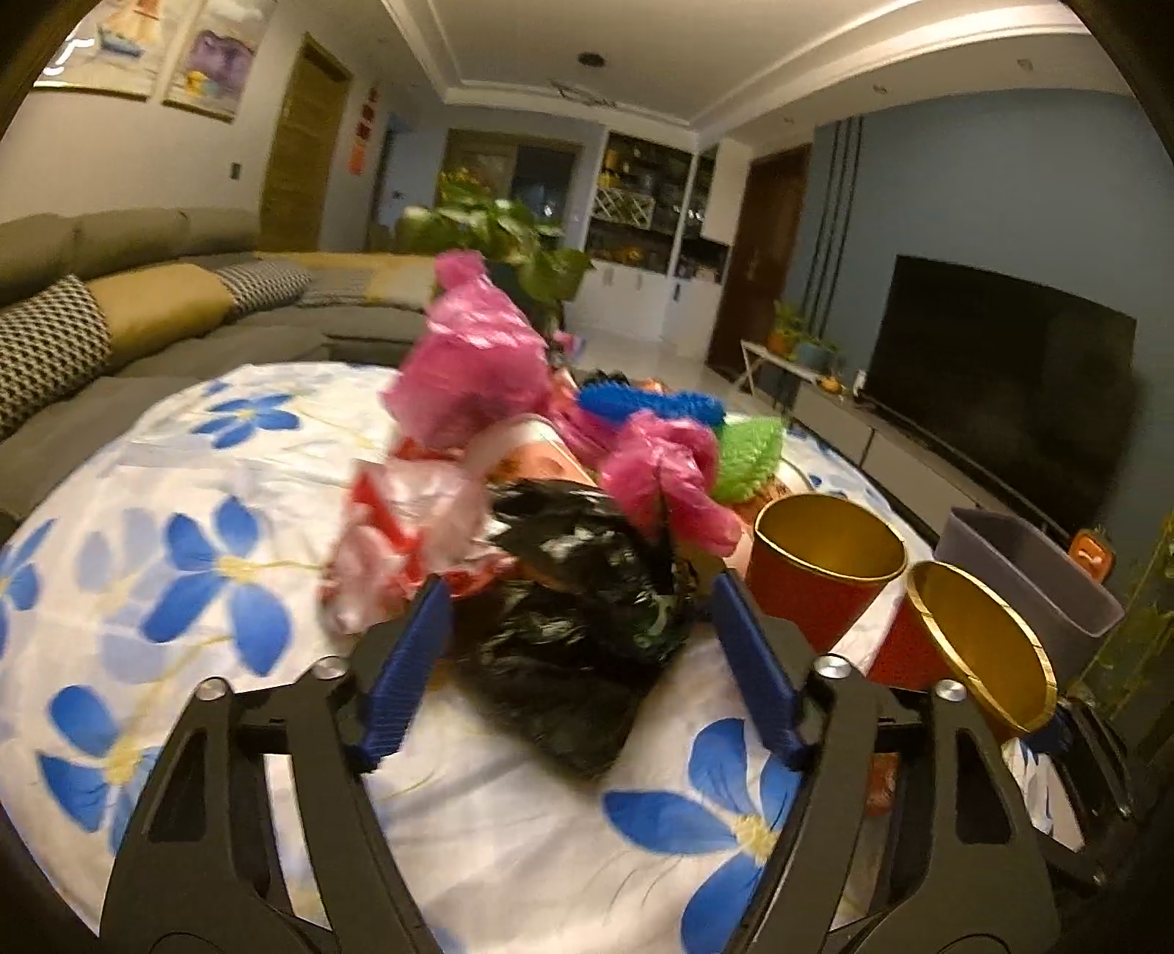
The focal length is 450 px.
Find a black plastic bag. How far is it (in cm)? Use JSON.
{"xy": [564, 650], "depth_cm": 16.3}
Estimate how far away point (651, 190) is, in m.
4.28
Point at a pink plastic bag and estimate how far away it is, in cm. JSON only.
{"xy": [475, 372], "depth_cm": 19.4}
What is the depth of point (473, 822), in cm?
10.8
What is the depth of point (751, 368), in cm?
324.3
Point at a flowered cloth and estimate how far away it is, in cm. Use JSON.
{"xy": [221, 475], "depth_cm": 20.3}
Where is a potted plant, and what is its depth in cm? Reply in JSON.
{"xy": [503, 230], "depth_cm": 51.0}
